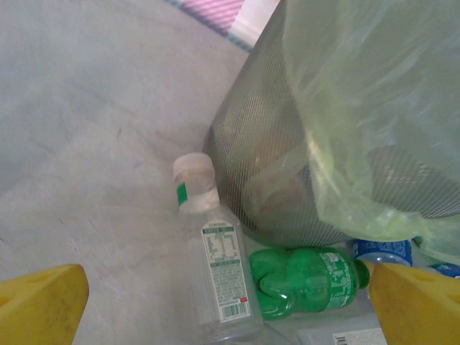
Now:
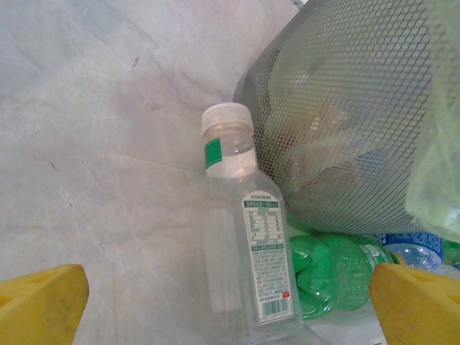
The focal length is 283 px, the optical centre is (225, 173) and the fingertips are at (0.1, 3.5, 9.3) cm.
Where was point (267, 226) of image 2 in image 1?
[224, 247]
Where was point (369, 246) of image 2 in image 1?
[329, 254]
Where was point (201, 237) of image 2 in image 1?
[181, 263]
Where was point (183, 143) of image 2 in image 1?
[162, 189]
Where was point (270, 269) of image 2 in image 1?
[228, 280]
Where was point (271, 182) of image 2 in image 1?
[229, 212]
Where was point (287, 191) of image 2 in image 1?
[251, 216]
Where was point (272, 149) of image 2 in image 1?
[233, 184]
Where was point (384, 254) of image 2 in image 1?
[344, 260]
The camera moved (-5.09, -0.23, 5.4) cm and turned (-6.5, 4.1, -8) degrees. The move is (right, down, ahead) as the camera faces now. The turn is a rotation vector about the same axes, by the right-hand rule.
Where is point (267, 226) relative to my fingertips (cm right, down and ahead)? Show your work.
In image 1: (224, 247)
Lens distortion: small
Corrected for the turn = (224, 247) rotated by (6.5, -4.1, 8) degrees = (196, 212)
Shift in x = 196 − 267 = -71 px
Pixels from centre = 196 − 225 = -29 px
Depth = (focal length × move right − pixels from centre × move ahead) / shift = (283 × (-5.09) − (-29) × 5.4) / (-71) = (-1440.47 − (-156.6)) / (-71) = -1283.87 / (-71) = 18.1 cm
Right of the camera = (x − centre x) × depth / focal length = (267 − 225) × 18.1 / 283 = 2.7 cm
Down from the camera = (y − centre y) × depth / focal length = (226 − 173) × 18.1 / 283 = 3.4 cm
Offset = (right, down, depth) − fingertips = (2.7, 3.4, 18.1) − (0.1, 3.5, 9.3) = (2.6, -0.1, 8.8) cm
Between the fingers? no
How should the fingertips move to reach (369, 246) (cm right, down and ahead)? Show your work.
In image 1: (329, 254)
Lens distortion: small
Corrected for the turn = (329, 254) rotated by (6.5, -4.1, 8) degrees = (295, 230)
Shift in x = 295 − 369 = -74 px
Pixels from centre = 295 − 225 = 70 px
Depth = (focal length × move right − pixels from centre × move ahead) / shift = (283 × (-5.09) − 70 × 5.4) / (-74) = (-1440.47 − 378) / (-74) = -1818.47 / (-74) = 24.6 cm
Right of the camera ≈ 12.6 cm
Down from the camera ≈ 6.5 cm
Offset = (right, down, depth) − fingertips = (12.6, 6.5, 24.6) − (0.1, 3.5, 9.3) = (12.5, 3.0, 15.3) cm
Between the fingers? no
